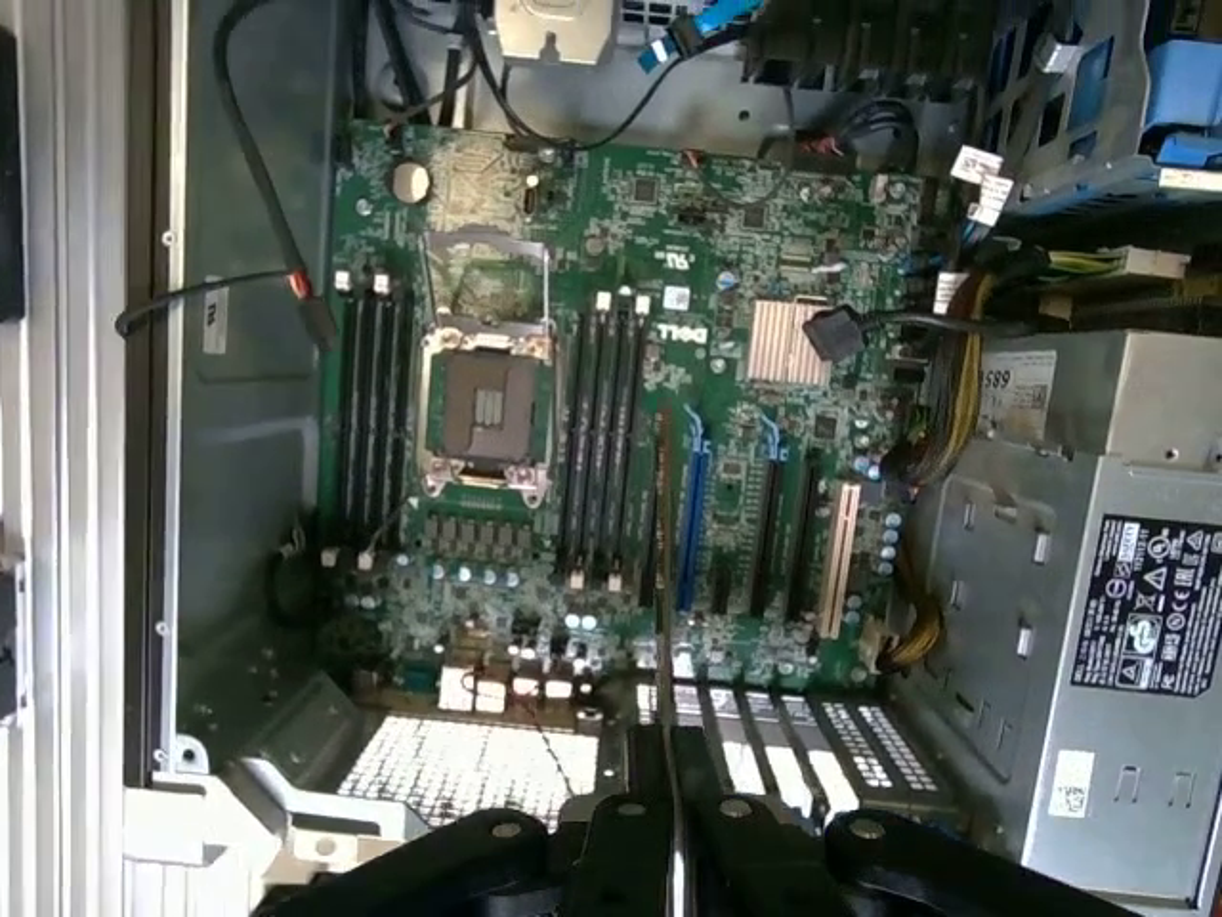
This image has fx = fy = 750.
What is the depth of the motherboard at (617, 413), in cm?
41.0
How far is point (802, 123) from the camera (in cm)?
39.9
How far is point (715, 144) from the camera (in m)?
0.40
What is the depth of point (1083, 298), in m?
0.38
